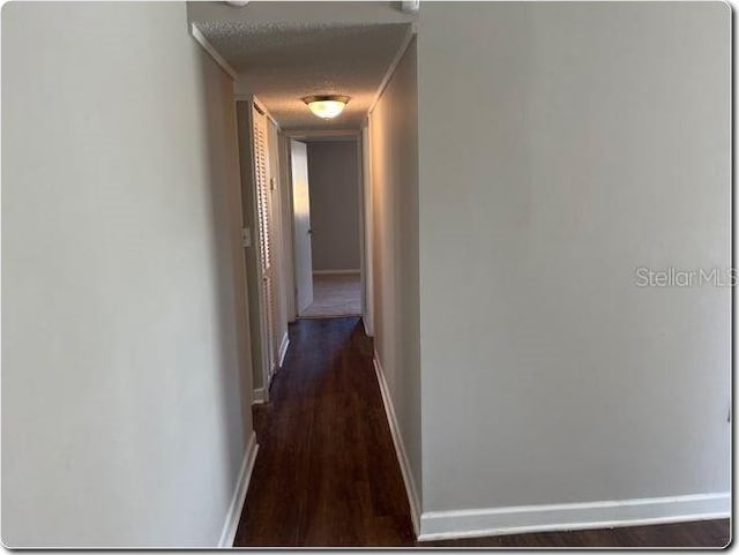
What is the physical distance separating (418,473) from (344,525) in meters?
0.37

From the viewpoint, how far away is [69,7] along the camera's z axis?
1.07 meters

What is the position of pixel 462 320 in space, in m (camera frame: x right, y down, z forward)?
(0.34, 0.16, 2.13)

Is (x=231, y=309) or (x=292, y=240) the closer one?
(x=231, y=309)

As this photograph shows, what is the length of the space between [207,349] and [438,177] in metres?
1.02

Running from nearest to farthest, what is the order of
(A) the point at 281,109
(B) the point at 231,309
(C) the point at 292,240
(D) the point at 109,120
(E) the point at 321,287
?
1. (D) the point at 109,120
2. (B) the point at 231,309
3. (A) the point at 281,109
4. (C) the point at 292,240
5. (E) the point at 321,287

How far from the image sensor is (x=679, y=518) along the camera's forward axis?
2.34 m

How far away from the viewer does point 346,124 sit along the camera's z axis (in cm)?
479

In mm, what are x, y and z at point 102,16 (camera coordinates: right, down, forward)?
(-555, -542, 1206)

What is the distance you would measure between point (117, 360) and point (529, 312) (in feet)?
4.80

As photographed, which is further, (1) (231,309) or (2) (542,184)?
(1) (231,309)

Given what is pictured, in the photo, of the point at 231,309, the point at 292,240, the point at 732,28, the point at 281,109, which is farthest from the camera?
the point at 292,240

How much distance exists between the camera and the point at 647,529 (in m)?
2.29

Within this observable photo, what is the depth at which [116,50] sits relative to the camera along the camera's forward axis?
4.19 feet

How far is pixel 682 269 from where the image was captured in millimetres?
2170

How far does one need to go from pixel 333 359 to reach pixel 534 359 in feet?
8.16

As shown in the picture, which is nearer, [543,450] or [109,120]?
[109,120]

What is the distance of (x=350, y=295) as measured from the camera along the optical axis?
7.02 meters

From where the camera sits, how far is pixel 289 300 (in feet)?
18.6

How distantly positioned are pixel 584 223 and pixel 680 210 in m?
0.36

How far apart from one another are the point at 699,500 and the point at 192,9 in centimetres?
265

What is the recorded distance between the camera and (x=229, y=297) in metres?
2.48

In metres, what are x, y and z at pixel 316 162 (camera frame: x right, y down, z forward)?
(-0.76, -1.68, 8.43)
